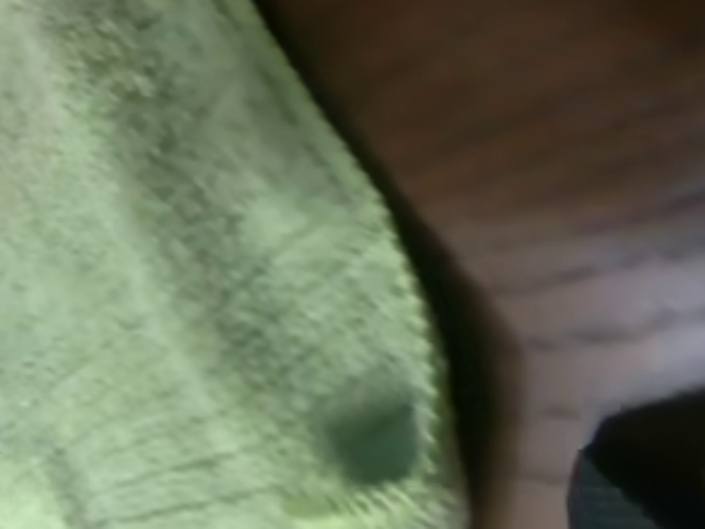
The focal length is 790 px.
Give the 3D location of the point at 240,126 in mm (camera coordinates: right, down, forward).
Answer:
(-16, -19, 108)

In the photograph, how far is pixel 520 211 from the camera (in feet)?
0.286

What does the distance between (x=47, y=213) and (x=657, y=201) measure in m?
0.119

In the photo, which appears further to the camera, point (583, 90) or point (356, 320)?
point (356, 320)

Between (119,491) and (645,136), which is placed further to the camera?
(119,491)

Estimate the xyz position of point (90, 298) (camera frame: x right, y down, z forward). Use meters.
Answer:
(-0.053, 0.007, 0.154)

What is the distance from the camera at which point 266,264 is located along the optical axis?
11.4 cm

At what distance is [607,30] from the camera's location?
2.89 inches

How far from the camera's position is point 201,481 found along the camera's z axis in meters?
0.147

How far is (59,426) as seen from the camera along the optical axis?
0.621ft

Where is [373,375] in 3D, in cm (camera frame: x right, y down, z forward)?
(0.2, 1.5, 10.8)

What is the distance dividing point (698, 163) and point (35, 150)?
12.0 cm

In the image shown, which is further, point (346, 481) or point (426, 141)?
point (346, 481)

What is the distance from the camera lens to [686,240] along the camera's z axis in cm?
7.7

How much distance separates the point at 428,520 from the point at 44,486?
0.462 feet

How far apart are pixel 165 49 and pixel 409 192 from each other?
0.044 m

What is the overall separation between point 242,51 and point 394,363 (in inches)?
1.81

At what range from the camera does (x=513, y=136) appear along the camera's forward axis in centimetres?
8.4

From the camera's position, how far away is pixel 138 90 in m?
0.117

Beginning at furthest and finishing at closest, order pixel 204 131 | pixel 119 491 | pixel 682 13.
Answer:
pixel 119 491
pixel 204 131
pixel 682 13

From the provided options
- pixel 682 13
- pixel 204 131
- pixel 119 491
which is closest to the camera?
pixel 682 13

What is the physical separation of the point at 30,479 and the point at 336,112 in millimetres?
170

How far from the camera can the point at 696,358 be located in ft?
0.267
